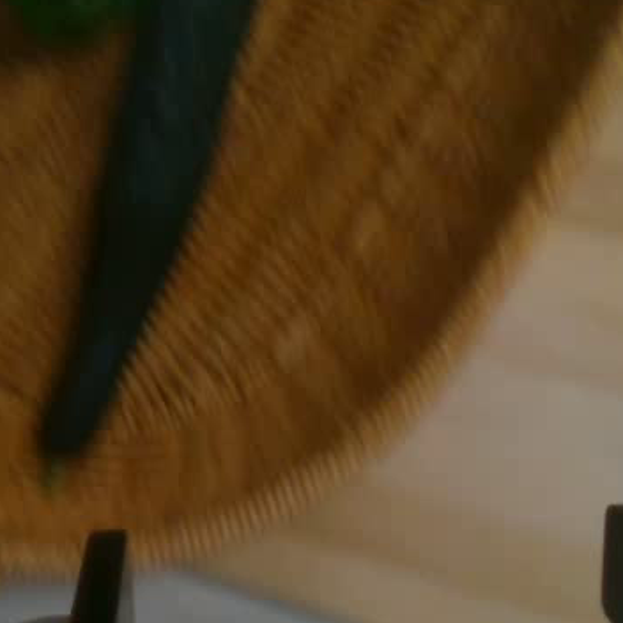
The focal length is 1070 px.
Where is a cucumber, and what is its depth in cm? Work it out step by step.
Pixel: (193, 23)
Edges: (100, 190), (190, 216)
Apparent span = √((190 - 100)² + (216 - 190)²) = 94 px
Real span ≈ 2.8 cm
Depth = focal length × real span / apparent span = 1070 × 2.8 / 94 = 31.9 cm
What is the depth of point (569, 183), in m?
0.30
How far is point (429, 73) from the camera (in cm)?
33.4
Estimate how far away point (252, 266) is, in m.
0.34
